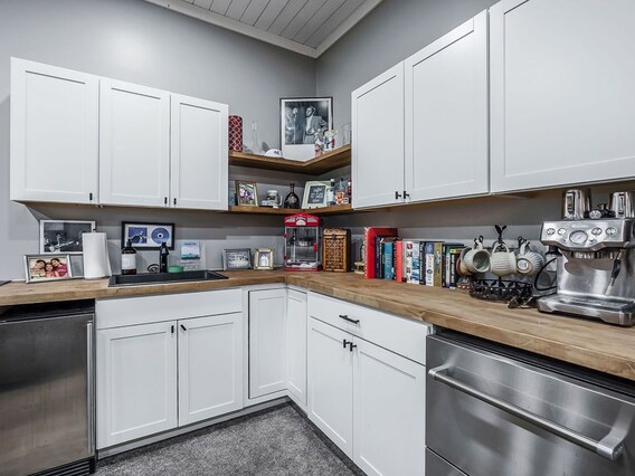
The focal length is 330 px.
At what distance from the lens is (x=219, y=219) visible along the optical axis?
2777mm

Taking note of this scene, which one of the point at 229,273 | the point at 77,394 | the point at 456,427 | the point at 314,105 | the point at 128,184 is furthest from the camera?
the point at 314,105

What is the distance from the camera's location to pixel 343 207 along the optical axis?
242cm

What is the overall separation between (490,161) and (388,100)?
790 mm

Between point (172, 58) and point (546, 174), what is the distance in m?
2.73

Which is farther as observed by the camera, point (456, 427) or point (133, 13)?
point (133, 13)

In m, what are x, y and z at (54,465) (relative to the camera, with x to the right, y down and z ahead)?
(-1.29, 1.12, 1.62)

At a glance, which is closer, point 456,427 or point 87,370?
point 456,427

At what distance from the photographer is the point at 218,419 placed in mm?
2130

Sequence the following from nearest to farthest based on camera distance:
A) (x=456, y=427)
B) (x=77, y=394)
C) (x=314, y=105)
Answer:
(x=456, y=427)
(x=77, y=394)
(x=314, y=105)

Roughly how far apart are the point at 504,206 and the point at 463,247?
31cm

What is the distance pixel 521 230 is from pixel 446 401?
3.10 feet

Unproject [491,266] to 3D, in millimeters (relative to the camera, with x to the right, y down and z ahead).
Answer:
(812, 133, 1511)

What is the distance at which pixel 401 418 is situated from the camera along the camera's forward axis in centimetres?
135

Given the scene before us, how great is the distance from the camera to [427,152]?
5.63ft

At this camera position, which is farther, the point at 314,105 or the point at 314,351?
the point at 314,105

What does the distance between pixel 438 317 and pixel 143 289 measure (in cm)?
156

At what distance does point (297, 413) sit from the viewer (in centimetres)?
225

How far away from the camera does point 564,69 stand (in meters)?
1.18

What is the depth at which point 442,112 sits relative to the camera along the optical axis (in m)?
1.63

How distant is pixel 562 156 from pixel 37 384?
8.20ft

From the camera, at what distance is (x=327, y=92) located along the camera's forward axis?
3.19 m

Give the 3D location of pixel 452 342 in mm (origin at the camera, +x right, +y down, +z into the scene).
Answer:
(472, 366, 1136)
